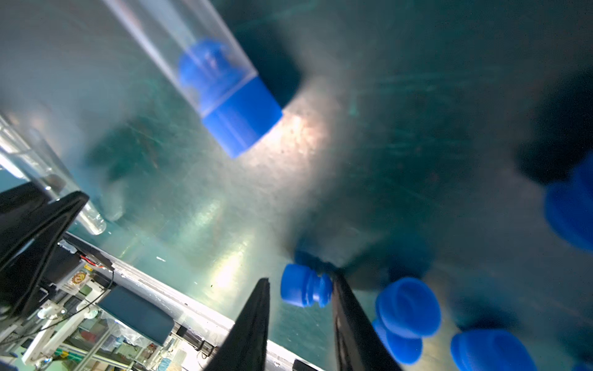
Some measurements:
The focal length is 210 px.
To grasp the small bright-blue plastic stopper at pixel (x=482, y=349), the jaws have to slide right.
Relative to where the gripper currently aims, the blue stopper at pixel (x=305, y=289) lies 3 mm right and 9 mm up.
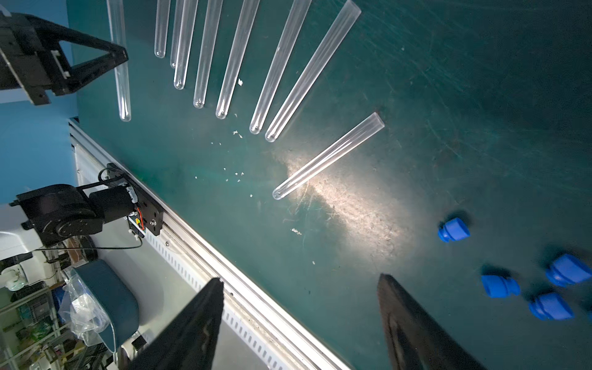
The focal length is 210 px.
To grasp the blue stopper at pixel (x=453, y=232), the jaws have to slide right.
